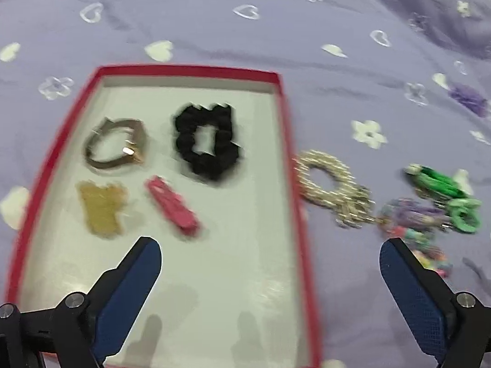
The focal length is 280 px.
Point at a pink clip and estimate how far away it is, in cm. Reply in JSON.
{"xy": [172, 205], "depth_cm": 20.5}
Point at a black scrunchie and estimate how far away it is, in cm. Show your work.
Location: (208, 165)
Edges: (175, 144), (232, 141)
Size in pixels = √((232 - 175)² + (144 - 141)²) = 57 px
Real size ≈ 5.0 cm
Distance = focal length · real size / size in pixels = 280 · 5.0 / 57 = 24.6 cm
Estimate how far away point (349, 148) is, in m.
0.291
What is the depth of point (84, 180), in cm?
20.9
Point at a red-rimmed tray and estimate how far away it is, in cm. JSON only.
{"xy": [228, 313], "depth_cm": 17.1}
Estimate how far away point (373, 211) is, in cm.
24.8
